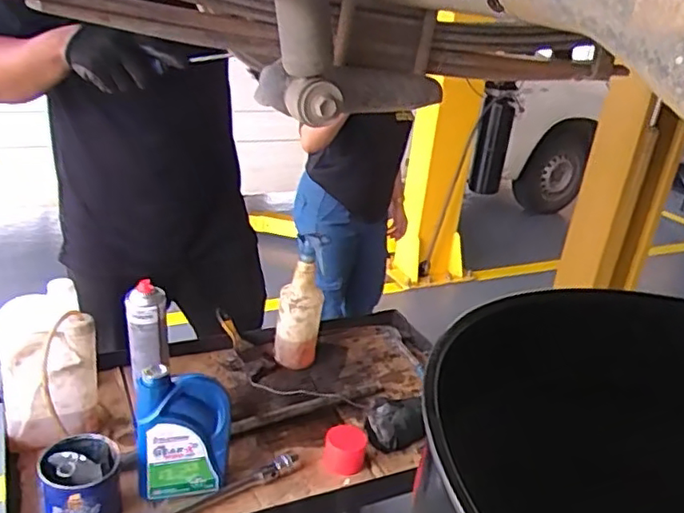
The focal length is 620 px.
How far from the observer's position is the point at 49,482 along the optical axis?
2.465 feet

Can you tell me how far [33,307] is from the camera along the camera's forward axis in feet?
3.039

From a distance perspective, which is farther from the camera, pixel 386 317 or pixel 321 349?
pixel 386 317

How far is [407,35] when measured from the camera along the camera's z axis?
2.024 ft

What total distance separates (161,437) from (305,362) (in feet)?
1.331

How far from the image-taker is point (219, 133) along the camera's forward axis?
1.054 metres

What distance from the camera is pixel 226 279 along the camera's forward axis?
1.237m

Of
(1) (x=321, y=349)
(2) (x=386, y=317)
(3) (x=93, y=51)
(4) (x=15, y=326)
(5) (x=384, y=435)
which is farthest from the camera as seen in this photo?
(2) (x=386, y=317)

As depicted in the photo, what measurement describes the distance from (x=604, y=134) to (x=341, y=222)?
43.15 inches

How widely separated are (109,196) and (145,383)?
436 millimetres

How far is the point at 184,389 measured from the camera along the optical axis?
0.828m

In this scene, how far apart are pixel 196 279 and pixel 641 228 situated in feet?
6.084

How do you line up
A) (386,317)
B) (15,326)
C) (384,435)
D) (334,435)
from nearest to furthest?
(15,326) → (334,435) → (384,435) → (386,317)

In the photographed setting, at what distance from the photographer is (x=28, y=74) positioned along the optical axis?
2.911 ft

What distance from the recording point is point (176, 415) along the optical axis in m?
0.814

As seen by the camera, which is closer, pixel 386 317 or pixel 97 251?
pixel 97 251

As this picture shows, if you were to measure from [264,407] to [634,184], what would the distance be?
1.787 meters

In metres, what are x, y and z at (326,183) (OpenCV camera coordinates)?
(-0.050, -0.229, 1.935)

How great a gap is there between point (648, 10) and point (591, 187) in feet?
7.388

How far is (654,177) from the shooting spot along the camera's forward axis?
2264 mm

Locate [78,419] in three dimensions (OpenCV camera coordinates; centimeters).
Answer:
(-39.5, 24.5, 91.1)

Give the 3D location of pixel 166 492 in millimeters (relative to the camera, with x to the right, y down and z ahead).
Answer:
(-247, 332, 857)

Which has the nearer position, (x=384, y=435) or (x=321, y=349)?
(x=384, y=435)
